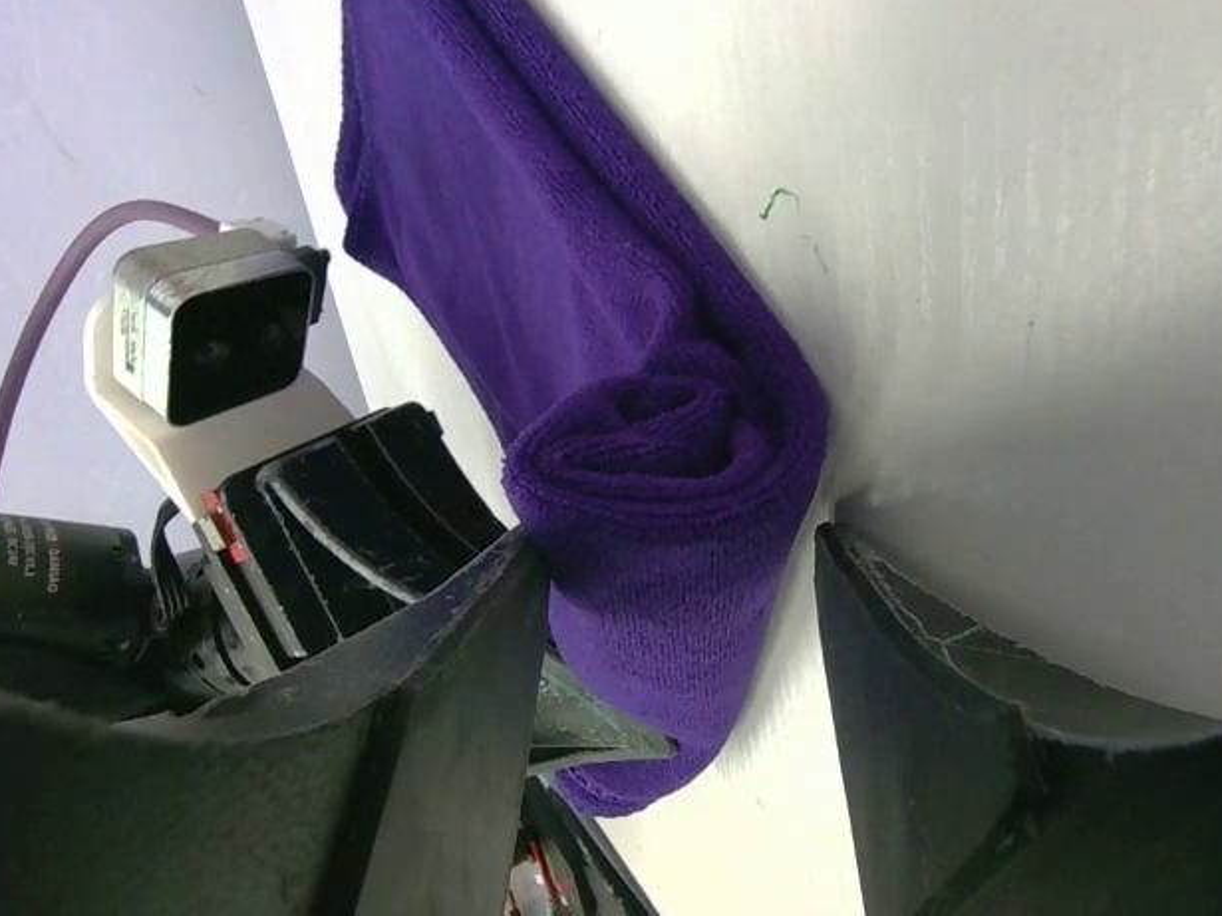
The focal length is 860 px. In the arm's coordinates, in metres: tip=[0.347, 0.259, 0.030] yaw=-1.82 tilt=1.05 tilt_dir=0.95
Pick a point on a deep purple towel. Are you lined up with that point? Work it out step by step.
Deep purple towel: at (648, 493)
Going straight down, the gripper lands at: (679, 538)
Error right in the image: about 0.004 m
Error up in the image: about 0.016 m
Image right, in the arm's axes = (cos(yaw), sin(yaw)) = (cos(-1.82), sin(-1.82)) = (-0.247, -0.969)
Image up, in the arm's axes = (-sin(yaw), cos(yaw)) = (0.969, -0.247)
Move = error right * image right + error up * image up = 0.004 * (-0.247, -0.969) + 0.016 * (0.969, -0.247) = (0.015, -0.008) m
Goal = tip + move = (0.347, 0.259) + (0.015, -0.008) = (0.362, 0.251) m
Distance to move = sqrt(0.015^2 + (-0.008)^2) = 0.017 m
Lined up (within 0.02 m)? 0.017 < 0.02, so yes
